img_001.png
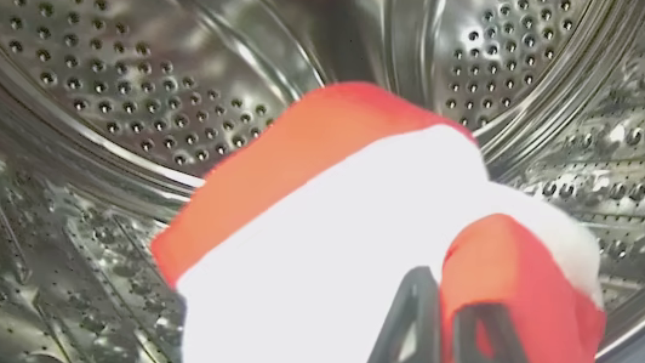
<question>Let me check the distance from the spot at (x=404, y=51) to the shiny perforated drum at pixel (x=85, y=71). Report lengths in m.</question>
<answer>0.231 m</answer>
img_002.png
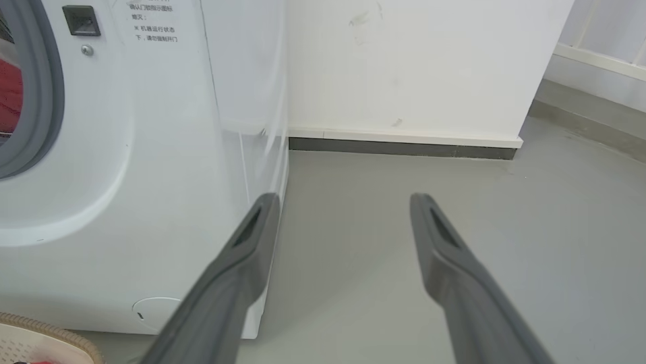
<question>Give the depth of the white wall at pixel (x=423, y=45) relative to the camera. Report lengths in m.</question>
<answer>0.819 m</answer>
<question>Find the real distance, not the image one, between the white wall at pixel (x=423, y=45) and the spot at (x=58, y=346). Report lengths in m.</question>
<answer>0.891 m</answer>
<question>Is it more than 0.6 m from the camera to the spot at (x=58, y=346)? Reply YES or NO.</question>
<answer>NO</answer>
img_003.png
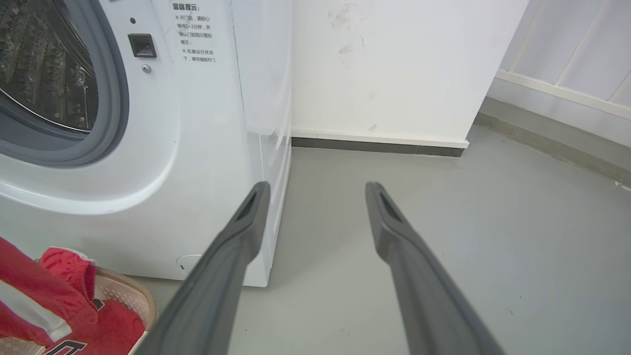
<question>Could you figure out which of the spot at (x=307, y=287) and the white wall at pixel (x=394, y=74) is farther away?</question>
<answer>The white wall at pixel (x=394, y=74)</answer>
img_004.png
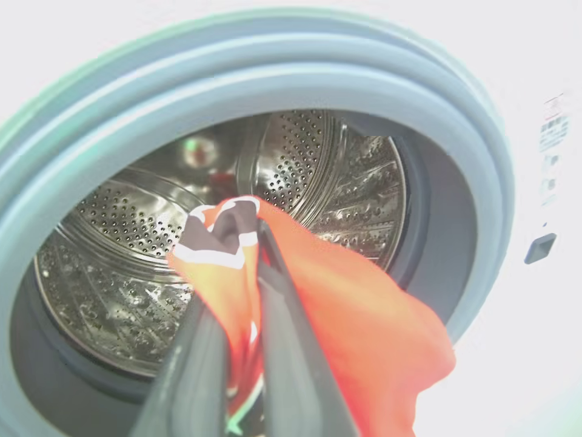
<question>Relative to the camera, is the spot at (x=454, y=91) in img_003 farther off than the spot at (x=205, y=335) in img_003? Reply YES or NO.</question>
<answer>YES</answer>
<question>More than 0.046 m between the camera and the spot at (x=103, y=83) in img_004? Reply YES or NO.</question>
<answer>YES</answer>
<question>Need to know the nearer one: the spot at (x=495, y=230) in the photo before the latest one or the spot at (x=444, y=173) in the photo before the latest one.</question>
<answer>The spot at (x=495, y=230) in the photo before the latest one</answer>
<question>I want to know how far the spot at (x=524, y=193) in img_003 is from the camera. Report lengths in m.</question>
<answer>0.823 m</answer>
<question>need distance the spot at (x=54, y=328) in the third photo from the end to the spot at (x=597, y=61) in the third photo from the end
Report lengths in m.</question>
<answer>1.732 m</answer>
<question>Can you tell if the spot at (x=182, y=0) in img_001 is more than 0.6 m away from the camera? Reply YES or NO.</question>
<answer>NO</answer>
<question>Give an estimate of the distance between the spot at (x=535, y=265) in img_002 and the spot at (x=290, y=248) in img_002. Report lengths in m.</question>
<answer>0.525 m</answer>
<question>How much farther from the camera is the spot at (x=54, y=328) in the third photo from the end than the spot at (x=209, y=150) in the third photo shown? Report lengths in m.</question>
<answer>0.109 m</answer>
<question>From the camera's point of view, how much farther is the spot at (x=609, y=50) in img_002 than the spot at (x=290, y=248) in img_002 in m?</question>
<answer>0.462 m</answer>
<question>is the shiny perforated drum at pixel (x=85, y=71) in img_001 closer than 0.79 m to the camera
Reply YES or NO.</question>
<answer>YES</answer>
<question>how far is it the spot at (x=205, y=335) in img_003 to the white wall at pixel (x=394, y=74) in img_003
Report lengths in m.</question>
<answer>0.885 m</answer>
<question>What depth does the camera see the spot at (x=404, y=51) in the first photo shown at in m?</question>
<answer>0.485 m</answer>
